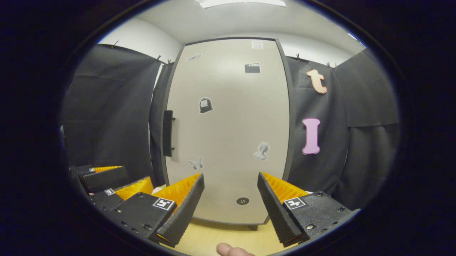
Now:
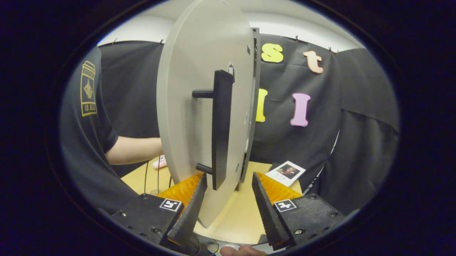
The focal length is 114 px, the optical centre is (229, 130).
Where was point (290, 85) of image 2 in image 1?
[298, 110]
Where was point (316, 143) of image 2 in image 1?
[328, 167]
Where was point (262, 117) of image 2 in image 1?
hidden
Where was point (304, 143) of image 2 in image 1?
[317, 168]
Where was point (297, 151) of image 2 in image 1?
[311, 178]
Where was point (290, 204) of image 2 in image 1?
on the gripper
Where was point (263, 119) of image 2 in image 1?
hidden
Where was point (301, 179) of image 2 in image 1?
hidden
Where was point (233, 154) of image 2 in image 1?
hidden
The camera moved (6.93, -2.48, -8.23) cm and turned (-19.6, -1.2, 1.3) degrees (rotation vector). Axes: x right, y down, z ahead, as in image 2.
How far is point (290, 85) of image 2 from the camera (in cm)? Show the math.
In image 1: (298, 110)
Lens distortion: too large to triangulate
Estimated depth ≈ 68.0 cm
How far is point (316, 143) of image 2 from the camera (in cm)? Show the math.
In image 1: (328, 167)
Lens distortion: too large to triangulate
Estimated depth ≈ 67.0 cm
